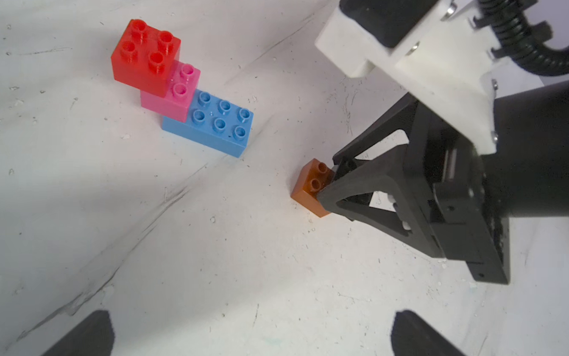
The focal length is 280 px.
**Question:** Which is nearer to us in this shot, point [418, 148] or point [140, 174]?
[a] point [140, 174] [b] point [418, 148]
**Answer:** [b]

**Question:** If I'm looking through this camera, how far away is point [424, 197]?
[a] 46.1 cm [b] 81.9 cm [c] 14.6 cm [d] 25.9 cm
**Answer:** [c]

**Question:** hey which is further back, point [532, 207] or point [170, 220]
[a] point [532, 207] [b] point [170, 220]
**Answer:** [b]

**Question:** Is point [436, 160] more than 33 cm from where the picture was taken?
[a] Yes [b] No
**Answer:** [b]

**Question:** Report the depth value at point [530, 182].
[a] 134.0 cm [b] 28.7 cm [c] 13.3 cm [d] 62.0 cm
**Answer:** [c]

